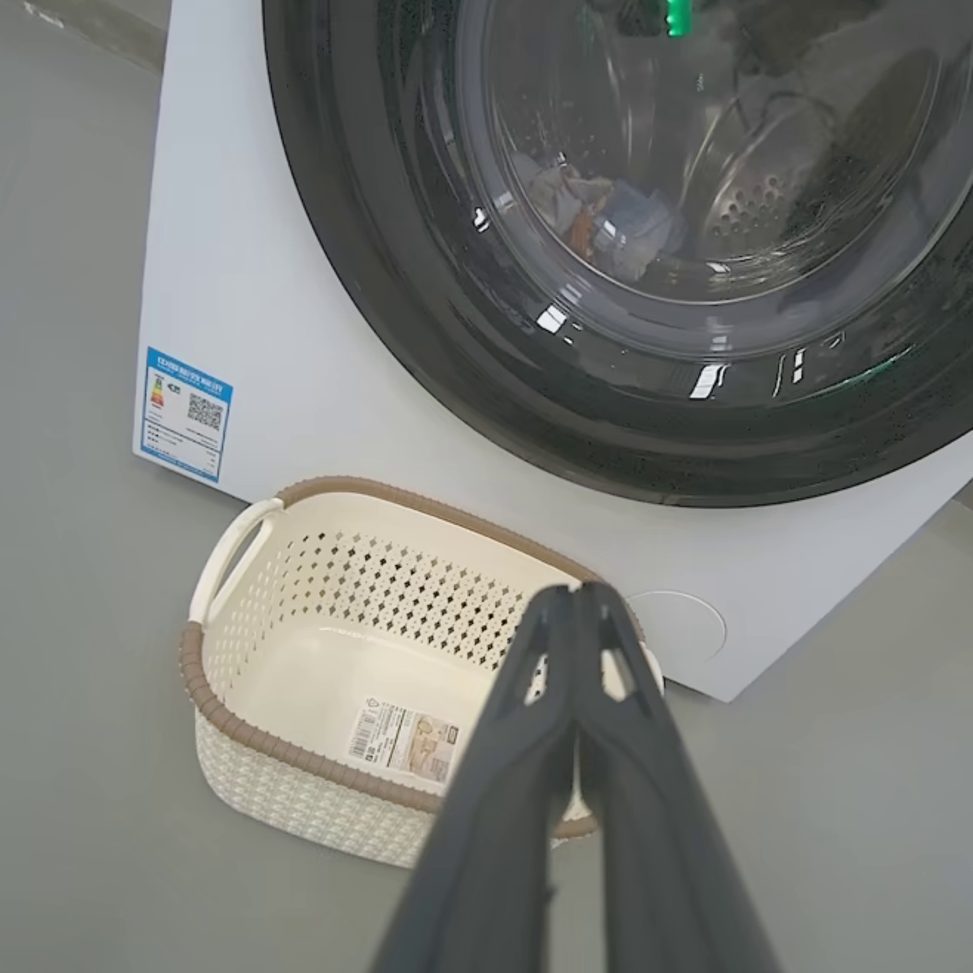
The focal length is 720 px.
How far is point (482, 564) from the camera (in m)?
0.58
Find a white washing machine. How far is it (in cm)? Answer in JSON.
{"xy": [646, 247], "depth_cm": 47.1}
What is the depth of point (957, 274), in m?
0.40
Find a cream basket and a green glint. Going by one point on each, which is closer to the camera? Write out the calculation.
Cream basket: pixel (351, 629), depth ≈ 59.3 cm
Green glint: pixel (679, 22), depth ≈ 39.3 cm
Comparison: 39.3 < 59.3
Answer: green glint
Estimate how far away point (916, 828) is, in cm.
72.1
